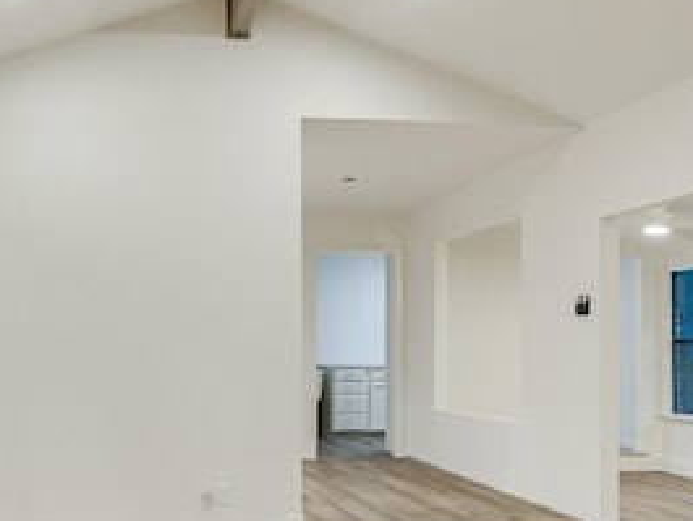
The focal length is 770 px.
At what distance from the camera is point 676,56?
426cm

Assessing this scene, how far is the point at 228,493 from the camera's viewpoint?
429 centimetres

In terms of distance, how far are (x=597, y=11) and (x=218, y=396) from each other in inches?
108

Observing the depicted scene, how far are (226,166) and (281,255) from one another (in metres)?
0.60

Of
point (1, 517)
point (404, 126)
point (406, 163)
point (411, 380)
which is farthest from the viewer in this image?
point (411, 380)

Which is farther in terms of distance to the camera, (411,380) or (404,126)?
(411,380)

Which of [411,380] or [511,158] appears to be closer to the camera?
[511,158]

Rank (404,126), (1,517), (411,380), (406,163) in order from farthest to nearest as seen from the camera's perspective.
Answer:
1. (411,380)
2. (406,163)
3. (404,126)
4. (1,517)

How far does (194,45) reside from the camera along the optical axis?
4.56 metres

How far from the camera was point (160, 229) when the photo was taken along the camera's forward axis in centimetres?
436

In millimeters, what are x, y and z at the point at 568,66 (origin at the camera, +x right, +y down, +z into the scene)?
(1163, -1028, 4639)

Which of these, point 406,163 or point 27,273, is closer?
point 27,273

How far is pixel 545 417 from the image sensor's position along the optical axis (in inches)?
211

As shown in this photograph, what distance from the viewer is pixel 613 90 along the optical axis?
4.71m

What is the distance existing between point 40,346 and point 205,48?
197 centimetres

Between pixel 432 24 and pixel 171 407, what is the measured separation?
2.57 meters

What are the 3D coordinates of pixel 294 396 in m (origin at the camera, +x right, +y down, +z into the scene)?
(-0.32, 0.79, 4.41)

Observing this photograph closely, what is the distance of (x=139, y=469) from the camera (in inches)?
164

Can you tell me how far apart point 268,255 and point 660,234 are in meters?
4.53

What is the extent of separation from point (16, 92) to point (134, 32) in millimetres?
760

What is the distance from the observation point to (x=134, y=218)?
14.2 ft

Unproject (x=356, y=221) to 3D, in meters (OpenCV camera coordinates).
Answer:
(0.04, -0.35, 7.76)

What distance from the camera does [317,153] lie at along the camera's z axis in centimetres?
553
